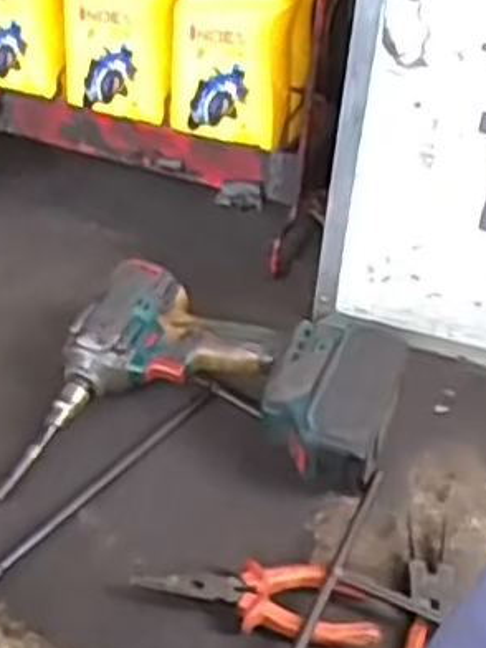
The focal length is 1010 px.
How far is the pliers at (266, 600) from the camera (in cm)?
65.8
